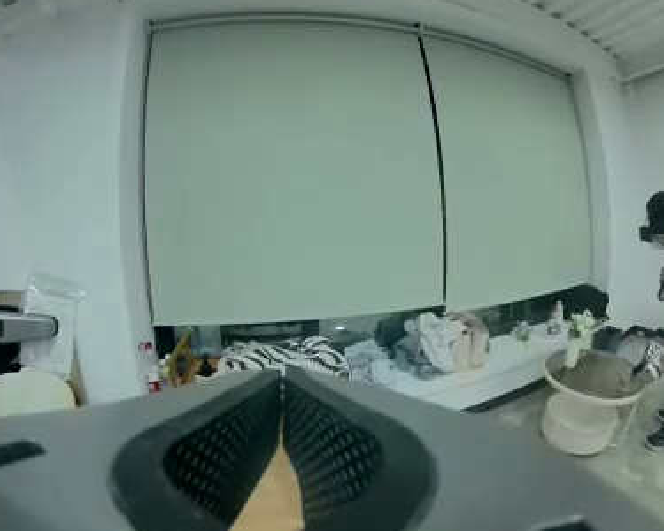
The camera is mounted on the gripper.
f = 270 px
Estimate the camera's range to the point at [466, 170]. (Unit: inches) 62.9 in
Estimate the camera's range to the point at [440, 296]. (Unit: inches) 65.1 in
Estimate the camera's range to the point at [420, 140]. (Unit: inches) 59.1 in
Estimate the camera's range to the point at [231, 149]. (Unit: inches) 49.9 in
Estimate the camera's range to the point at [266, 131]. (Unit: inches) 51.0 in
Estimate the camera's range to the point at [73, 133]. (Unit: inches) 34.2 in
